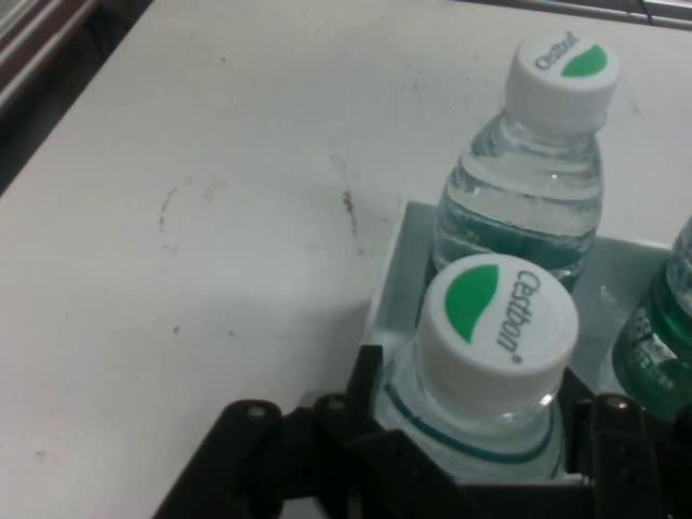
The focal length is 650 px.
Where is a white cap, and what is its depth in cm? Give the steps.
Position in the image: (563, 75)
Edges: (510, 68), (610, 99)
Span in the image = √((610 - 510)² + (99 - 68)²) = 105 px
Physical span ≈ 3.1 cm
Depth = focal length · physical span / span in the image = 650 · 3.1 / 105 = 19.2 cm
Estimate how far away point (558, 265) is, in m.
0.237
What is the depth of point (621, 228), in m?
0.418
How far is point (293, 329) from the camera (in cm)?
36.2
